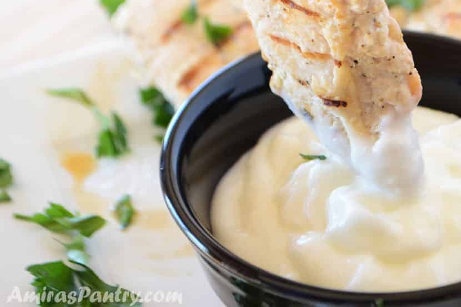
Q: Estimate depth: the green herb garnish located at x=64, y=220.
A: Its depth is about 28.9 centimetres.
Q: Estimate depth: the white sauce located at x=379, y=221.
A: Its depth is about 24.3 centimetres.
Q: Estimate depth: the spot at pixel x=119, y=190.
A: Its depth is about 30.8 centimetres.
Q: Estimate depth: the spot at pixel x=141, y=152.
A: Its depth is about 32.2 centimetres.
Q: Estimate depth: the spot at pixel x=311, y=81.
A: Its depth is about 24.5 centimetres.
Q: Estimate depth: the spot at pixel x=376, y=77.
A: Its depth is about 24.0 centimetres.
